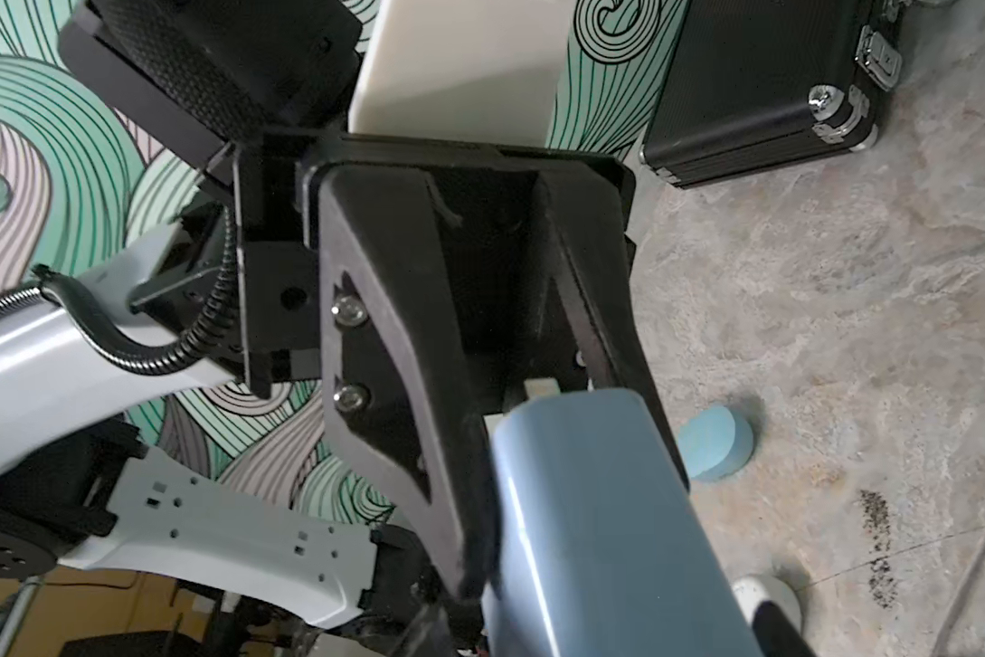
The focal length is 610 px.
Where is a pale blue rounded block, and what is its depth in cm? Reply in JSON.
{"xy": [602, 563], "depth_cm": 7.9}
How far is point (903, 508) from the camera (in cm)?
32.8
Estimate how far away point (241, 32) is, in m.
0.181
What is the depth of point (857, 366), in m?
0.380
